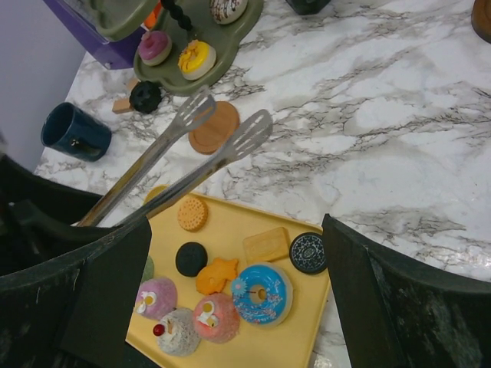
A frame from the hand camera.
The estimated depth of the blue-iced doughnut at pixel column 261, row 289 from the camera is 32.6 centimeters.
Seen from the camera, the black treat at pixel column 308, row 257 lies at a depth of 32.8 centimeters.
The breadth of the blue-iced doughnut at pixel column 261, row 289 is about 6.5 centimeters.
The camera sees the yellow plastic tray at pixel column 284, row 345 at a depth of 32.3 centimeters.
